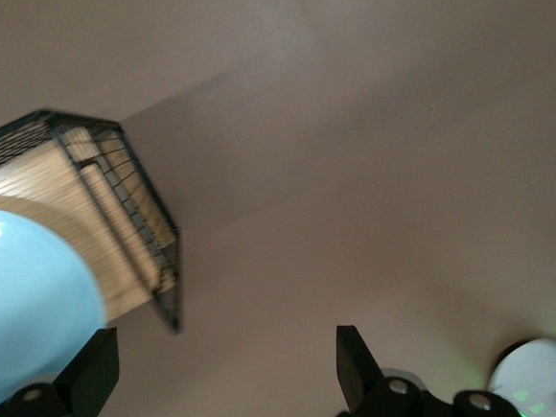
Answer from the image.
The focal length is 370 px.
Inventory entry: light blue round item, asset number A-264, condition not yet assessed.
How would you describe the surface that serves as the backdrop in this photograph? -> It is a plain, smooth surface of a brownish-grey colour.
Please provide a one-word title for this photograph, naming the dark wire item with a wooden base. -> Basket
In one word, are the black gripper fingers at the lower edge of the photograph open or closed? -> Open
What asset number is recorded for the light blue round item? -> The recorded asset number is A-264.
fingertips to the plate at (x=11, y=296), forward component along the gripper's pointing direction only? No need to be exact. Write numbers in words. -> twelve centimetres
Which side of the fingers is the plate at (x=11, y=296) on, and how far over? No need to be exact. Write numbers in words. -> left: seventeen centimetres
